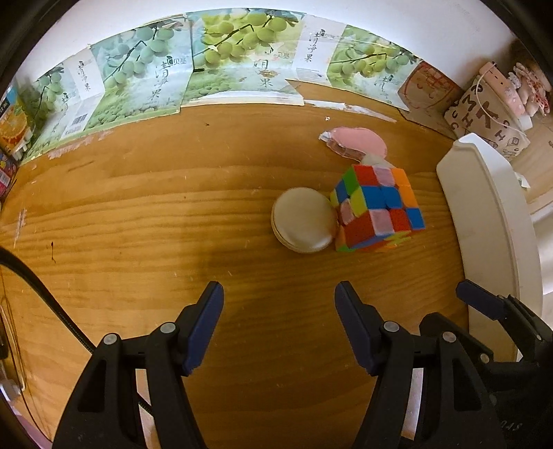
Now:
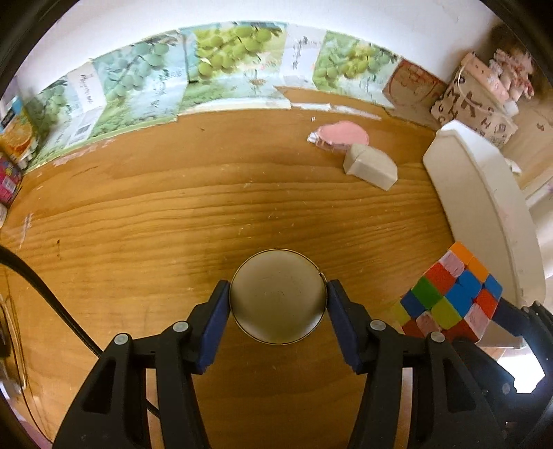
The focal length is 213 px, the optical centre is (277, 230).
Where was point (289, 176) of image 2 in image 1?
[300, 183]
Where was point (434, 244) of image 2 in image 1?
[442, 260]
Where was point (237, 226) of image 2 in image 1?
[243, 237]
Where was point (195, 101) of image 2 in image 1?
[200, 92]
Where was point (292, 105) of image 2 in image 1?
[305, 102]
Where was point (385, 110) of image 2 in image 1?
[400, 112]
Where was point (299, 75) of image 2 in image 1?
[312, 68]
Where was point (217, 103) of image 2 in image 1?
[224, 95]
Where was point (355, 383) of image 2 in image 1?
[353, 397]
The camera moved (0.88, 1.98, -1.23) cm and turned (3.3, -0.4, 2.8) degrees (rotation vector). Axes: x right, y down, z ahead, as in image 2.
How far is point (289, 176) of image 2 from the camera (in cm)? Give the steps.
Same point in image 1: (300, 183)
Lens distortion: small
Without the rotation = (300, 183) rotated by (-3.3, 0.4, -2.8) degrees = (299, 195)
Disparity in y = 195 - 176 = 19 px
Pixels from centre = 195 - 230 = -35 px
Depth = (focal length * move down - pixels from centre * move ahead) / disparity = (213 * 1.98 - (-35) * (-1.23)) / 19 = (421.74 - 43.05) / 19 = 378.69 / 19 = 19.9 cm
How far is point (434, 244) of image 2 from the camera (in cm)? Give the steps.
Same point in image 1: (442, 260)
Lens distortion: too large to triangulate
Depth: about 20.2 cm
